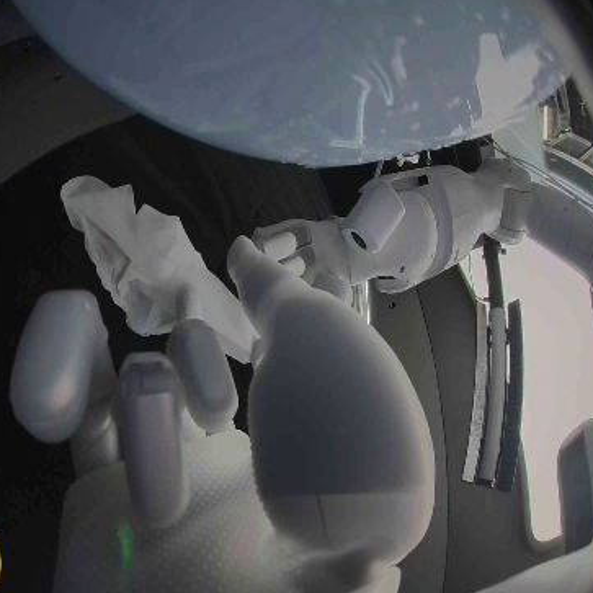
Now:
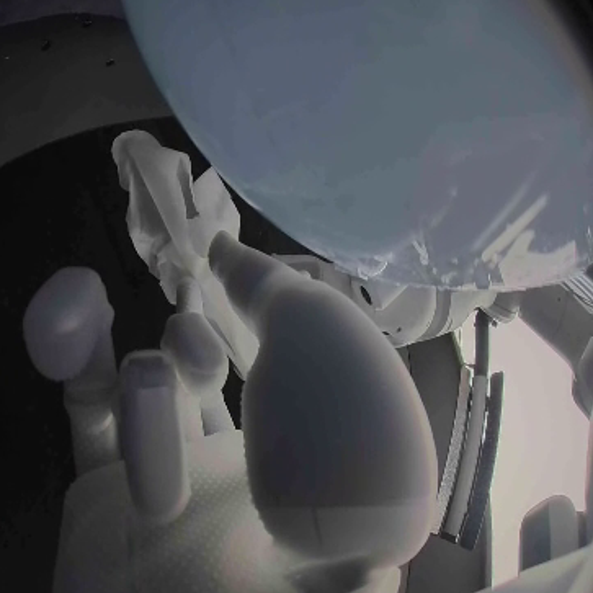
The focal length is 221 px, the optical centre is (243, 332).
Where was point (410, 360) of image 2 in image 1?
[423, 309]
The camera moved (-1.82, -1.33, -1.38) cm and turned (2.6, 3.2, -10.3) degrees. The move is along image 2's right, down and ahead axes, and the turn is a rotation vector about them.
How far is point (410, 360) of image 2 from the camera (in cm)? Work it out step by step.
In image 1: (423, 309)
Lens distortion: too large to triangulate
Depth ~ 154.2 cm
